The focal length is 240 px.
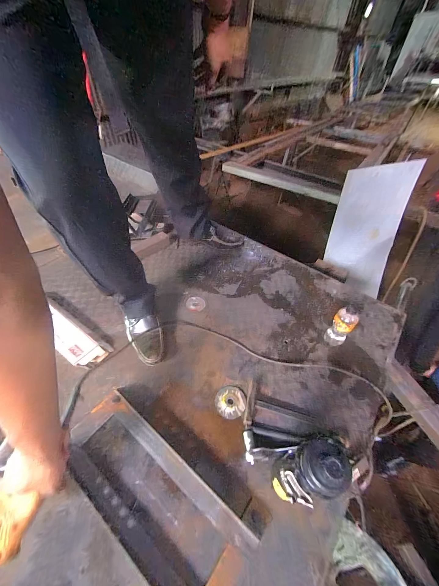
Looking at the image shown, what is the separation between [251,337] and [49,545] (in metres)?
0.639

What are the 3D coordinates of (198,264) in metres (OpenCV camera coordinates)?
(-0.090, -0.122, 1.011)

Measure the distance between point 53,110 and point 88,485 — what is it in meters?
0.692

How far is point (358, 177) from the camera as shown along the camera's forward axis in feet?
4.924

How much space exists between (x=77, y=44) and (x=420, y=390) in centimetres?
119.5

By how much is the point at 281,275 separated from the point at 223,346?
0.416 m

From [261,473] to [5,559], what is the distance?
1.521 feet

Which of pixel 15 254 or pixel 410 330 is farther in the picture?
pixel 410 330

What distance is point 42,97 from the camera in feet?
1.065

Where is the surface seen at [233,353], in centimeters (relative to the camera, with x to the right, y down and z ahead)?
(4.3, 18.8, 73.7)

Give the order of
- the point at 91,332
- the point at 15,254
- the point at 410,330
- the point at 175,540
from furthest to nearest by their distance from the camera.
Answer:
1. the point at 410,330
2. the point at 91,332
3. the point at 175,540
4. the point at 15,254

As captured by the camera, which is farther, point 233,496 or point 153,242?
point 153,242

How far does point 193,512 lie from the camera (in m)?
0.490

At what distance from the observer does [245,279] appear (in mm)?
969

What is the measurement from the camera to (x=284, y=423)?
0.616m

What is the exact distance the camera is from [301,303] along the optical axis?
896 mm

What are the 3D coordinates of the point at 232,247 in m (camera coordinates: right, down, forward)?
(0.058, -0.208, 1.074)

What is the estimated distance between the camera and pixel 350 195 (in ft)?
5.254

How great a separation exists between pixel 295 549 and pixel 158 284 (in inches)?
31.24

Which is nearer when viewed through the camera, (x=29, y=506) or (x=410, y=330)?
(x=29, y=506)

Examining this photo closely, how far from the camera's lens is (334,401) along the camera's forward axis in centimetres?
65.6

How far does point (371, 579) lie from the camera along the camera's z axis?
0.869 m

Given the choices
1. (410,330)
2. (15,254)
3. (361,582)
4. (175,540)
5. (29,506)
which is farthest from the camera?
(410,330)
